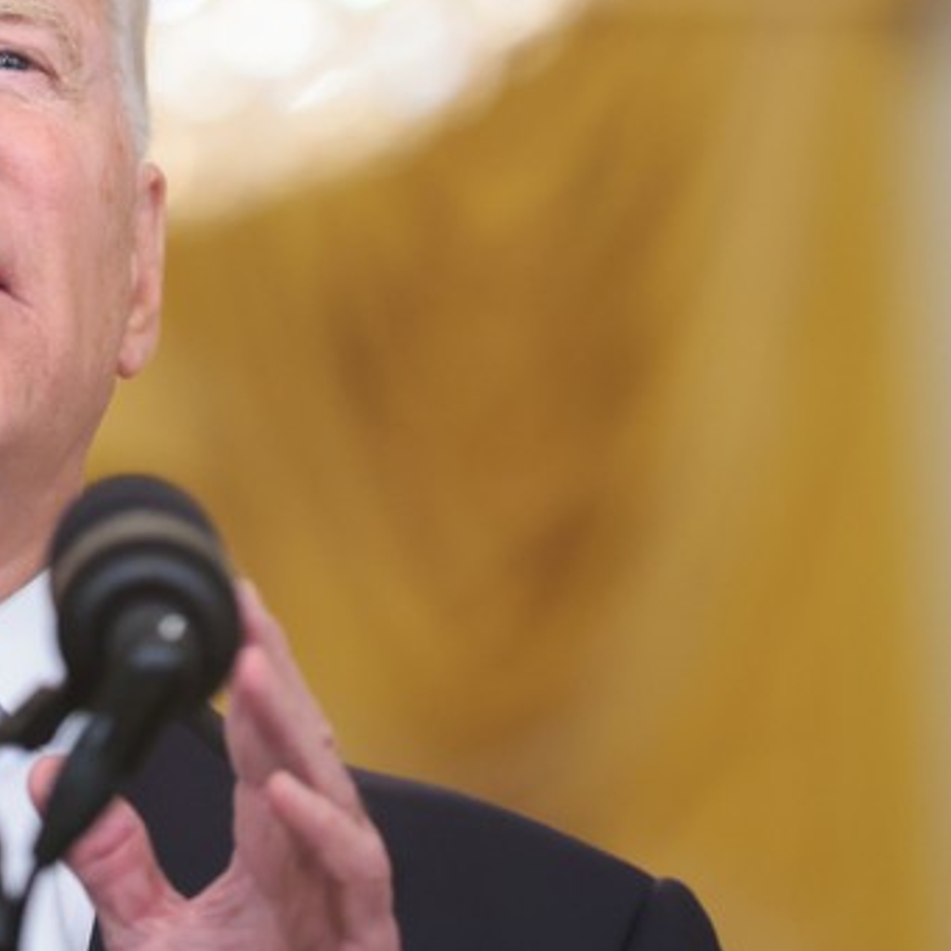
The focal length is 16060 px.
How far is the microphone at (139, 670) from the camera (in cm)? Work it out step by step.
Opposite edges: (88, 486), (71, 849)
Actual size parallel to the image plane ≈ 9.8 cm
Size in pixels = √((88 - 71)² + (849 - 486)²) = 363 px
Distance from the camera = focal length × actual size / size in pixels = 16060 × 9.8 / 363 = 433.6 cm
